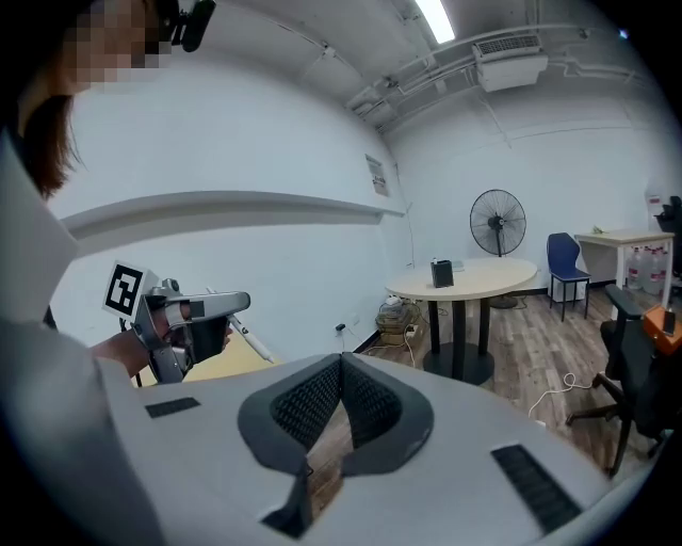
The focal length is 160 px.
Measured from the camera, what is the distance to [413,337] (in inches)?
54.75

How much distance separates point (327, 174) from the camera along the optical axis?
1233mm

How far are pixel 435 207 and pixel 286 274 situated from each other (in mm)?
2264

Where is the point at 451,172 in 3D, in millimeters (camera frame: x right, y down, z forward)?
(1546, -1437, 1813)

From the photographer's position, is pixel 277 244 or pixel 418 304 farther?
pixel 418 304

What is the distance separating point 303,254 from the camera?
3.866 feet

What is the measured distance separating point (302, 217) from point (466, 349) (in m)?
1.753

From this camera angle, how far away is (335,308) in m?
1.351

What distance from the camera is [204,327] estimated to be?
0.571 feet

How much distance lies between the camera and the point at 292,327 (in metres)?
1.056

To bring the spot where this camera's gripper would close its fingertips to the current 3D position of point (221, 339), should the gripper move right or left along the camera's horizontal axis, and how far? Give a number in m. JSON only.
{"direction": "left", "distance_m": 0.168}

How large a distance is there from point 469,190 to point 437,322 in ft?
6.206

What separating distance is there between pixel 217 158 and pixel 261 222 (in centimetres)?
47.0

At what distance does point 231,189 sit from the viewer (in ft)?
2.322

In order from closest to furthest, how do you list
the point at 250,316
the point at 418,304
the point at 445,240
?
1. the point at 250,316
2. the point at 418,304
3. the point at 445,240

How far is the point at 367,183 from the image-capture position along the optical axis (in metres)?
1.657

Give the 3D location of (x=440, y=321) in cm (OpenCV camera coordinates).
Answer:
(116.3, 57.2, 169.8)

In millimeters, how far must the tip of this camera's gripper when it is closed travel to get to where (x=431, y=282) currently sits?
907

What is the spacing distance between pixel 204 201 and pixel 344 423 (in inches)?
64.01

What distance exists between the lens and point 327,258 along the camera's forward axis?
134.5 centimetres

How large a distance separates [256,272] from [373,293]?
1241mm

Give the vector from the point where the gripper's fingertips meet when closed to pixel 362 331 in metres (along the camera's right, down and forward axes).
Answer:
(0.215, 0.534, 1.470)

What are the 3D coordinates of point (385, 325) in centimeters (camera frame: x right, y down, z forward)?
(44.6, 54.7, 160.5)

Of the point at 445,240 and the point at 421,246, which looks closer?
the point at 445,240

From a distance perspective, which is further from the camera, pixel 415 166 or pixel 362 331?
pixel 415 166

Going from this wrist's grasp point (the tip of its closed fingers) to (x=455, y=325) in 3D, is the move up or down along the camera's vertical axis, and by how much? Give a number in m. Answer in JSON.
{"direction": "down", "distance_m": 0.240}

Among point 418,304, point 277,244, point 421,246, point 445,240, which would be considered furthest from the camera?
point 421,246
